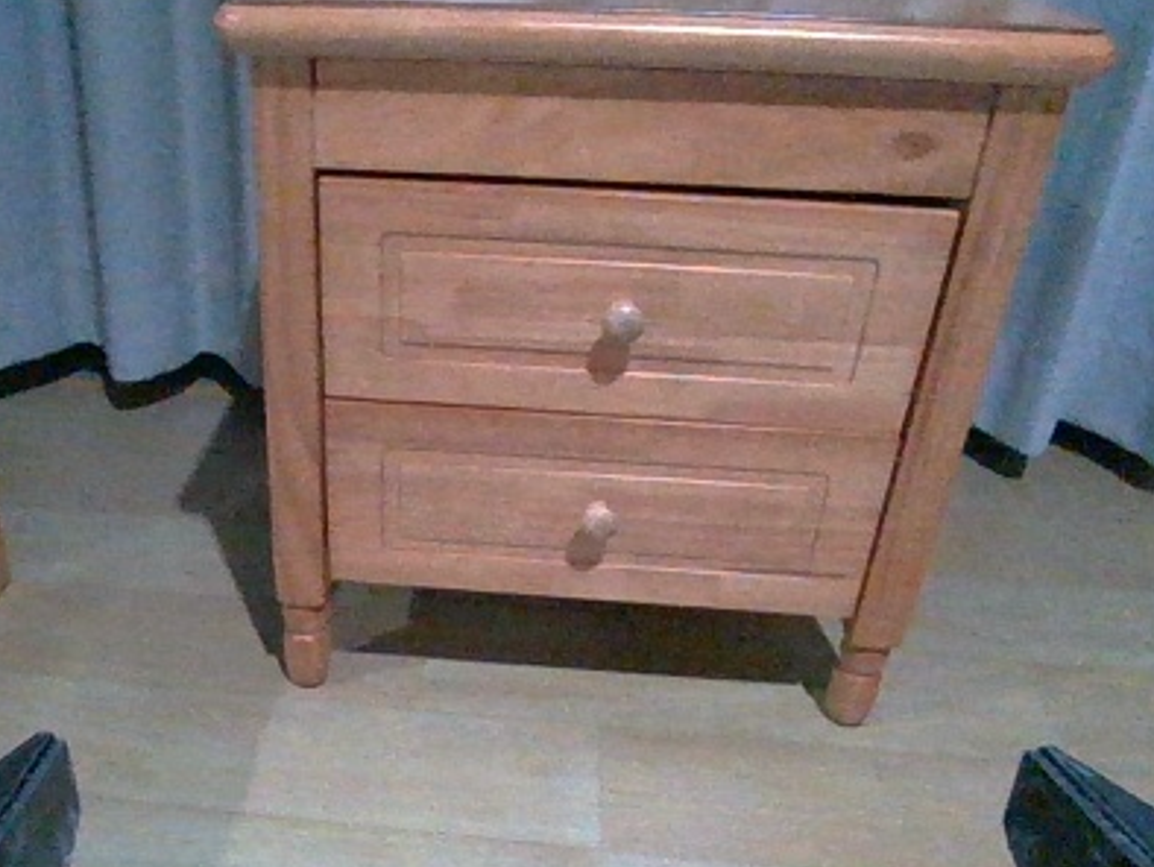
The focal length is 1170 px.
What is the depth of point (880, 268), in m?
0.676
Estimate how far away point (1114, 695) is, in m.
0.880
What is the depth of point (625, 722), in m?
0.867
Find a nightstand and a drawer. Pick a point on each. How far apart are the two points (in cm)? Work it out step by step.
Nightstand: pixel (645, 238), depth ≈ 68.0 cm
Drawer: pixel (768, 311), depth ≈ 69.6 cm
Gap in the image plane ≈ 8.6 cm
Depth gap = 69.6 - 68.0 = 1.6 cm
Total distance = sqrt(gap in the image plane^2 + depth gap^2) = sqrt(8.6^2 + 1.6^2) = 8.7 cm
